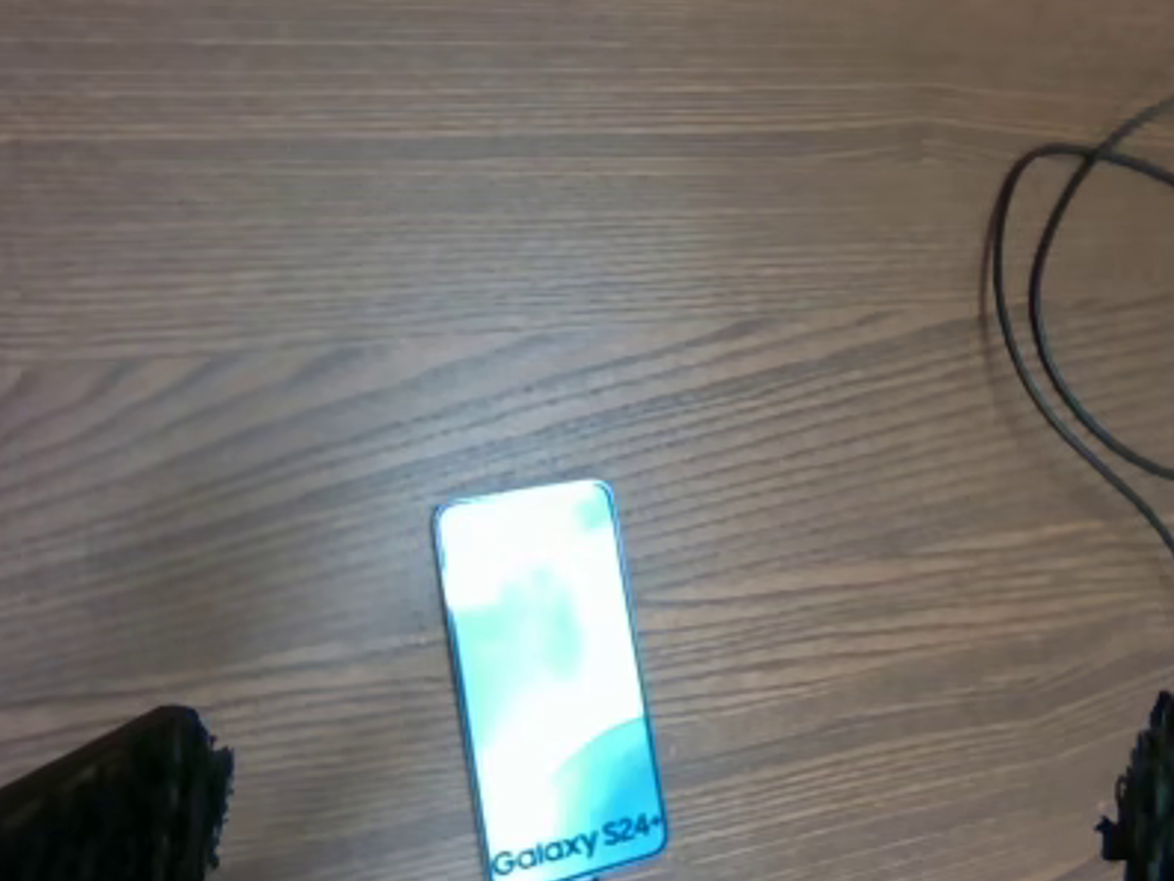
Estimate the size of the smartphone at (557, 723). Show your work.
Actual size ≈ 15.9 cm
Endpoints: (519, 490), (582, 876)
Apparent size = √((582 - 519)² + (876 - 490)²) = 391 px
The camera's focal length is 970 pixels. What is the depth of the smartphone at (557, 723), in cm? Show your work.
Distance from the camera = focal length × actual size / apparent size = 970 × 15.9 / 391 = 39.4 cm
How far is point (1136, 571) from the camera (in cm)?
52.1
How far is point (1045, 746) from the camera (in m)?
0.484
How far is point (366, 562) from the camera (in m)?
0.390
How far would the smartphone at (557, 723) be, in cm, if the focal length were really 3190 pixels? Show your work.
Distance from the camera = focal length × actual size / apparent size = 3190 × 15.9 / 391 = 129.7 cm
